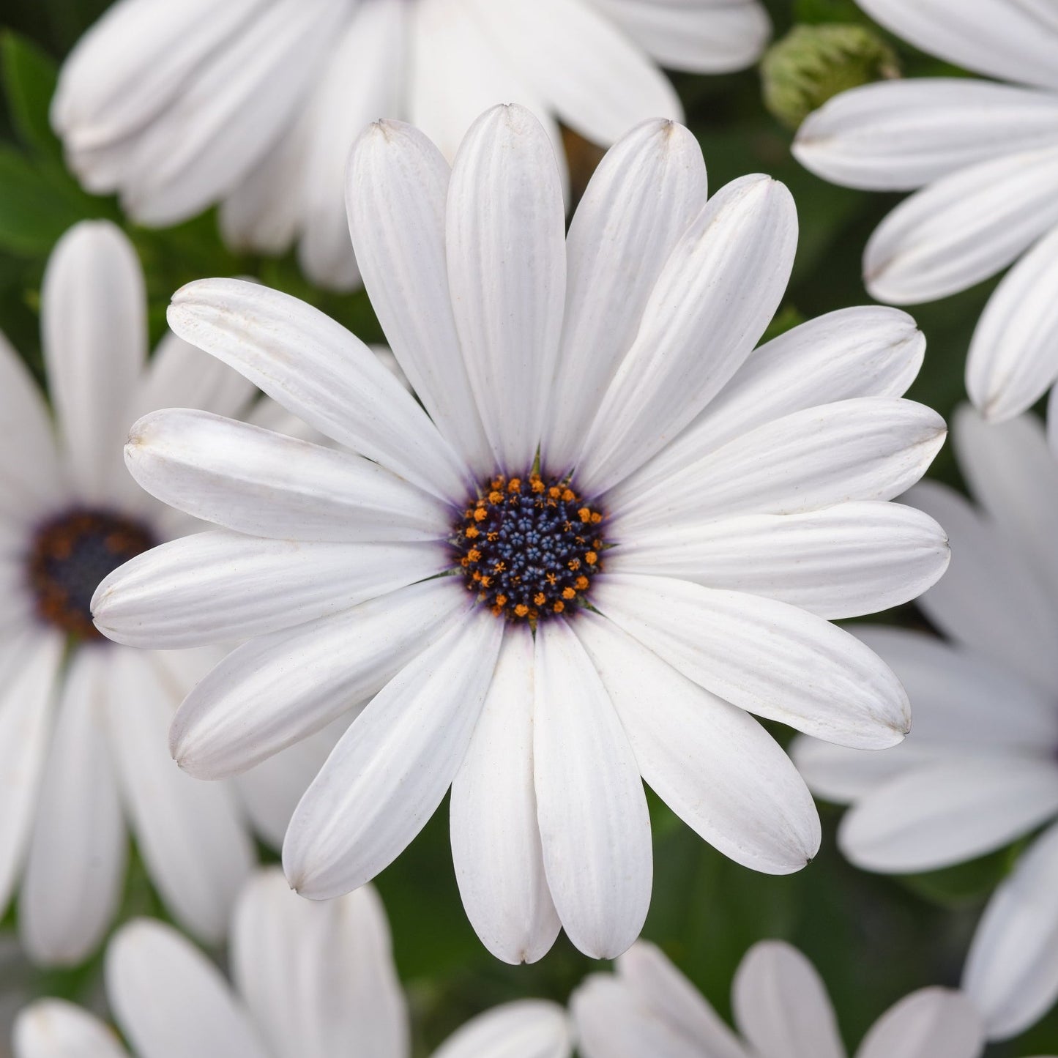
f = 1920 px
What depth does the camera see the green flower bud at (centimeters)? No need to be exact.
16
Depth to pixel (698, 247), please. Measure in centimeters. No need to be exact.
13
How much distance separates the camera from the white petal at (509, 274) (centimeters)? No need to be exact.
13
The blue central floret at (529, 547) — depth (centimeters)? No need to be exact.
14
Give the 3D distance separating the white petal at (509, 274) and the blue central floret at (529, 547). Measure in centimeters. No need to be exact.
2
